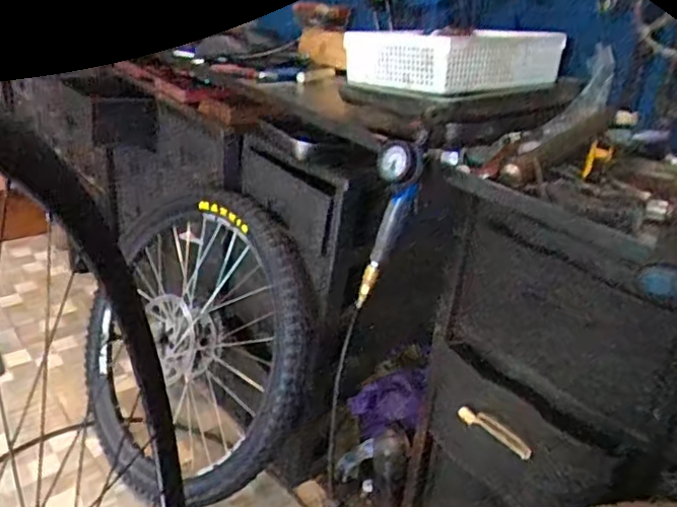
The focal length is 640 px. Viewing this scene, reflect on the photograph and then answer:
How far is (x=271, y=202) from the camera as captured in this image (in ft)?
4.471

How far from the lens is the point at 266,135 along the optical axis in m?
1.330

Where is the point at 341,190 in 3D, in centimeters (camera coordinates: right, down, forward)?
(0.5, -11.8, 119.0)

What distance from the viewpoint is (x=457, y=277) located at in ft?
3.378

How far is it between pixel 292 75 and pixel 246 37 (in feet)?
0.459

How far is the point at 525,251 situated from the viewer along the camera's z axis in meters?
0.883

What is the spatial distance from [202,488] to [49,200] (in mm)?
1717

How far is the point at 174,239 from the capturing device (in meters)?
1.527

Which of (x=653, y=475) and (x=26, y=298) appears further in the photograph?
(x=26, y=298)

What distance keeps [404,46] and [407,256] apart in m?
0.351

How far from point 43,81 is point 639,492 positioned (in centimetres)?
248.8

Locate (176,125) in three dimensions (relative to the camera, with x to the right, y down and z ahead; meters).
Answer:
(-0.418, -0.330, 1.627)

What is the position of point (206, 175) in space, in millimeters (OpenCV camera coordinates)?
(-321, -189, 1540)

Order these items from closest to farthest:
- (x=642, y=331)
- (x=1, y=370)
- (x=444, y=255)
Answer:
1. (x=642, y=331)
2. (x=444, y=255)
3. (x=1, y=370)

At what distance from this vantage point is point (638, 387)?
82.1 cm

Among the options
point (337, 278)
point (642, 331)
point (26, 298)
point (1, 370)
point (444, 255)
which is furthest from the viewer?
point (26, 298)

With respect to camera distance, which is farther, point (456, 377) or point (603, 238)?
point (456, 377)

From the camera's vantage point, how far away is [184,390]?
1.409 metres

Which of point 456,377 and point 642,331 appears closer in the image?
point 642,331

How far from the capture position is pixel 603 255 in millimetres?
815

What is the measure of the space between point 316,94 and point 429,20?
29.5 centimetres

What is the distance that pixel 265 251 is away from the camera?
4.218 feet

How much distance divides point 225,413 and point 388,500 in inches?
15.63
